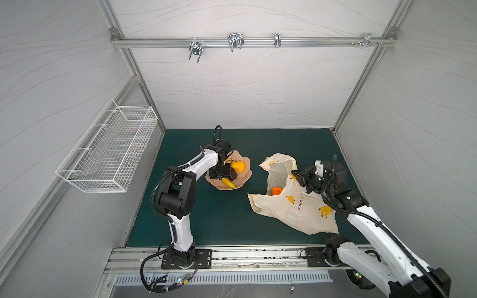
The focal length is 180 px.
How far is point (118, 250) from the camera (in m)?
0.779
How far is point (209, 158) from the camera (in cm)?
64.6
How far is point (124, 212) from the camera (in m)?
0.853
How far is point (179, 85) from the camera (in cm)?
102.0
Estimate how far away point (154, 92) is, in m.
1.053
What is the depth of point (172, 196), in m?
0.516
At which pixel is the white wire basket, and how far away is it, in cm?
(107, 156), 70.2 cm
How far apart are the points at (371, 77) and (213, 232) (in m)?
1.106
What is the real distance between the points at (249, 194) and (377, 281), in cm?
47.9
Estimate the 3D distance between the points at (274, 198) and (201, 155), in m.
0.327
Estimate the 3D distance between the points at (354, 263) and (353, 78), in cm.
89.6
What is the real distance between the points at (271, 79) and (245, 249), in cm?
84.6
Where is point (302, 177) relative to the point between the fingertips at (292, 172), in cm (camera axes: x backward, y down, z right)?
9.9, 0.7, 1.1
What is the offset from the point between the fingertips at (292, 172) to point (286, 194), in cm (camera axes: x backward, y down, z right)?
6.5, 8.0, -4.1
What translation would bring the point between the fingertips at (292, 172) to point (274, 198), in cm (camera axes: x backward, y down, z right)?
7.4, 9.0, -8.9
